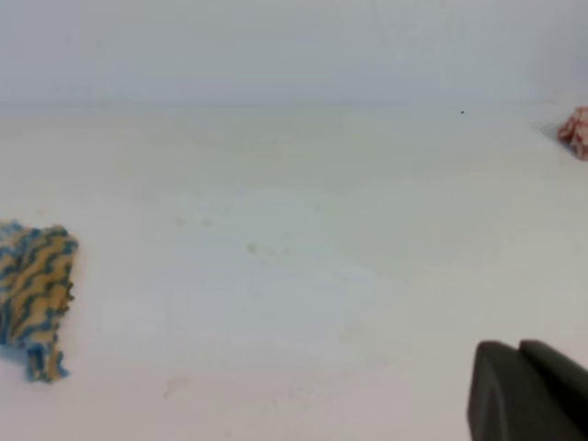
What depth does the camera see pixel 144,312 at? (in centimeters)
around 34.5 centimeters
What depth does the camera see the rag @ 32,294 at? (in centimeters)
around 33.2 centimeters
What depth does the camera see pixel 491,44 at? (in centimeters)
around 59.3 centimeters
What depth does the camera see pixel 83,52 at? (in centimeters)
around 54.1 centimeters
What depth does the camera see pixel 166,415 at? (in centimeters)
around 29.0 centimeters
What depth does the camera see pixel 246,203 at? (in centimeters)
around 44.5 centimeters
